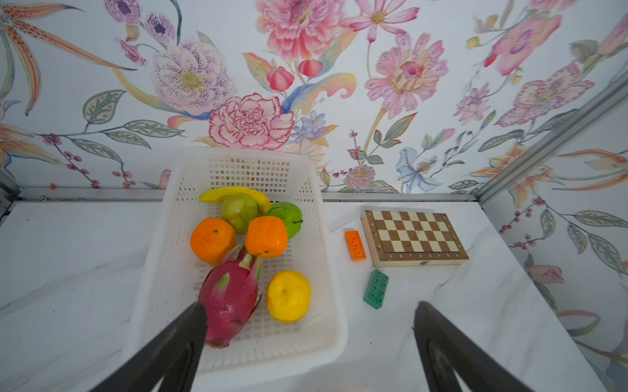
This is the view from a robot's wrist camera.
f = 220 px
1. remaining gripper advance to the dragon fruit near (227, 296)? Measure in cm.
15.1 cm
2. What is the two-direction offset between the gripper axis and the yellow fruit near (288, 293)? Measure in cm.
3.1 cm to the left / 19.5 cm down
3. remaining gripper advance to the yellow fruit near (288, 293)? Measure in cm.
17.5 cm
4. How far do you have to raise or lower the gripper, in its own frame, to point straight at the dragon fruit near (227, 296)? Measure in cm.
17.1 cm down
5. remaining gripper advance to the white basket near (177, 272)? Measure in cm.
19.8 cm
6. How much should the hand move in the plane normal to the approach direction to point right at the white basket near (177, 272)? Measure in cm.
20.8 cm to the left / 17.8 cm down
